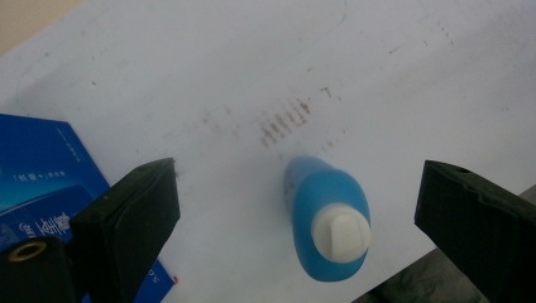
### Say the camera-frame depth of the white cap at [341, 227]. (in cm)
about 14.8 centimeters

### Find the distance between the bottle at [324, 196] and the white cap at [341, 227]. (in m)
about 0.030 meters

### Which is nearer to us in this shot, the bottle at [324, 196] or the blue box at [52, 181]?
the bottle

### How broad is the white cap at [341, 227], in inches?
about 1.2 inches

